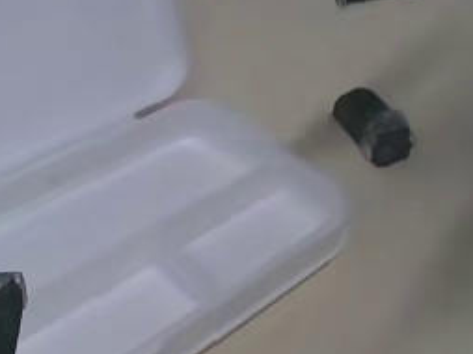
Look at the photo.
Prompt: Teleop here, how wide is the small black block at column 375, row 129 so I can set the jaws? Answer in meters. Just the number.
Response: 0.02

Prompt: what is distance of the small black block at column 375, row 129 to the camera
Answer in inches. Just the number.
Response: 11

